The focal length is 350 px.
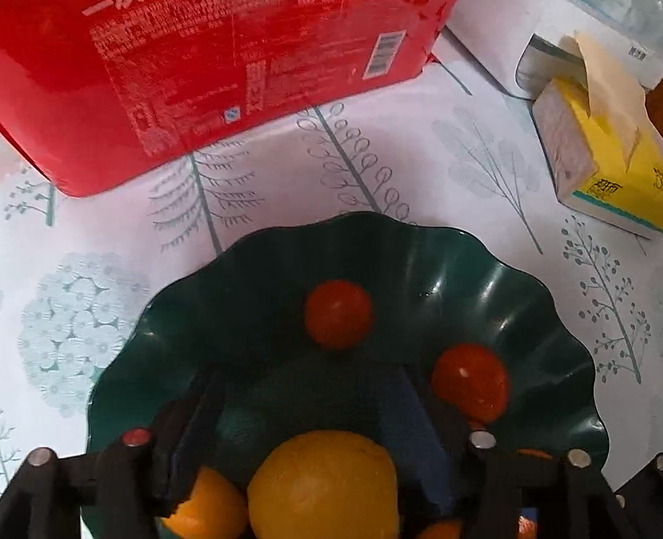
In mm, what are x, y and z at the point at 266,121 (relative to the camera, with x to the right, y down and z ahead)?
(-38, -90, 197)

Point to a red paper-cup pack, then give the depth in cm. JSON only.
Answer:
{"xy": [205, 45], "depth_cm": 11.8}

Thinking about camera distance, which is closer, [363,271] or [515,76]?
[363,271]

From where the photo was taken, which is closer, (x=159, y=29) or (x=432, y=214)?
(x=159, y=29)

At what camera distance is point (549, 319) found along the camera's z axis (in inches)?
5.70

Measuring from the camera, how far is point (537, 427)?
0.14 meters

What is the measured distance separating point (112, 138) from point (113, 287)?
75 mm

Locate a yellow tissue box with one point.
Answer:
[608, 164]

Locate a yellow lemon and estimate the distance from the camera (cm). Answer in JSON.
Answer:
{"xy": [324, 500], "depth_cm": 8.2}

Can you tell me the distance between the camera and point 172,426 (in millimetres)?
76

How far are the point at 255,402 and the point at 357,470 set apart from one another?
0.195 feet

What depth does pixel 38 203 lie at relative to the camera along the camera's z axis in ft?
0.54

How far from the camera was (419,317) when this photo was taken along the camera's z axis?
6.03 inches

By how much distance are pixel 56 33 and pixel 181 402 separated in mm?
130

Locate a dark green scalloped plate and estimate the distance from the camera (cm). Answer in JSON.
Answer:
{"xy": [506, 289], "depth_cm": 15.0}

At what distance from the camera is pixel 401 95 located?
226 mm

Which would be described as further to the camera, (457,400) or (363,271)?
(363,271)

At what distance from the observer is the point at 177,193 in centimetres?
17.5

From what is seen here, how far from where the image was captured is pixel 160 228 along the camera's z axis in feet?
0.55

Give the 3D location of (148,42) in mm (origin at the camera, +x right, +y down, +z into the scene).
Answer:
(-68, -88, 99)

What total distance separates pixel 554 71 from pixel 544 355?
0.22 meters
